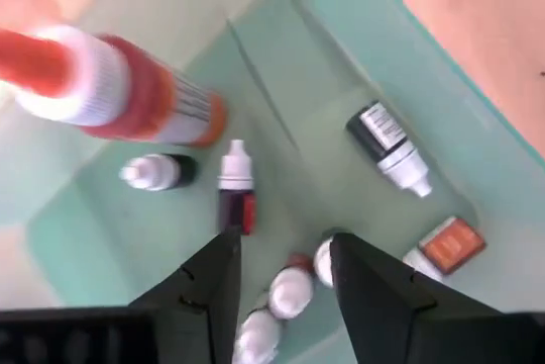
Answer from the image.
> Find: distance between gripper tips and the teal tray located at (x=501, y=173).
Roughly 0.11 metres.
